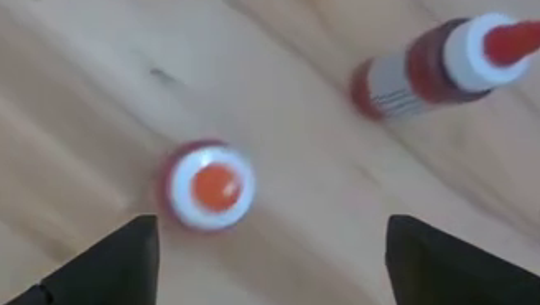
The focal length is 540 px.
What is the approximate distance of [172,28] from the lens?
0.27m

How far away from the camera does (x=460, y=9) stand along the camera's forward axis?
31.5 centimetres

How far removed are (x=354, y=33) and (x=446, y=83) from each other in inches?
3.54

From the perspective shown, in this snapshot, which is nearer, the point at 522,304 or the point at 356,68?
the point at 522,304

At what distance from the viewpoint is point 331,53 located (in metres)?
0.29

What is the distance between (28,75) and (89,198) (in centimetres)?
6.7

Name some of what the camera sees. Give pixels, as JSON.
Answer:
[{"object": "orange-capped bottle", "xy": [211, 187]}]

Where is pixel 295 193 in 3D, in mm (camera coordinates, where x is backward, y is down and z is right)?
(-282, 21, 13)

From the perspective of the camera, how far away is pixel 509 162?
0.32m

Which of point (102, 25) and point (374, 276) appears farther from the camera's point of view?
point (374, 276)

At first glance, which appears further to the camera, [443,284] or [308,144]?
[308,144]

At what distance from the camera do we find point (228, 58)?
0.28m

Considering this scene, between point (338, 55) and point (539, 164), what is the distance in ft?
0.45

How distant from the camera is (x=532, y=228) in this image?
1.049 ft

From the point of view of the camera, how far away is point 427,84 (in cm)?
22.8

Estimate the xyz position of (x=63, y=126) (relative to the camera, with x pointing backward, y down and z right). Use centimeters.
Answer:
(-25.3, -1.3, -10.1)

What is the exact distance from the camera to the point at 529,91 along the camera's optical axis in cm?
32.4

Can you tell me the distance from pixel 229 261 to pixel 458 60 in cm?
14.2
